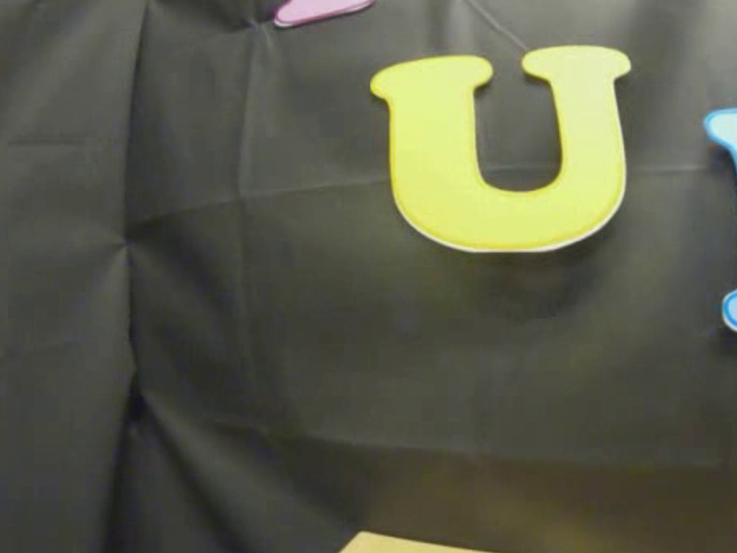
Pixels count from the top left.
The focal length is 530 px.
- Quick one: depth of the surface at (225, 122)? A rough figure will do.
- 831 mm
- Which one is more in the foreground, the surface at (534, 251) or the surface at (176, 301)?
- The surface at (534, 251)
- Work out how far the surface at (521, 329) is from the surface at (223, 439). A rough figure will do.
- 530 mm
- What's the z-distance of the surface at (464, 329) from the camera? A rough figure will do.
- 648 mm
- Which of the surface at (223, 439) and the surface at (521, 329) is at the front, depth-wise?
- The surface at (521, 329)
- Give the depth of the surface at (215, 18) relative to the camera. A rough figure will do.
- 865 mm
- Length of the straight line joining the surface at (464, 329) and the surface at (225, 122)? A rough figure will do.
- 556 mm
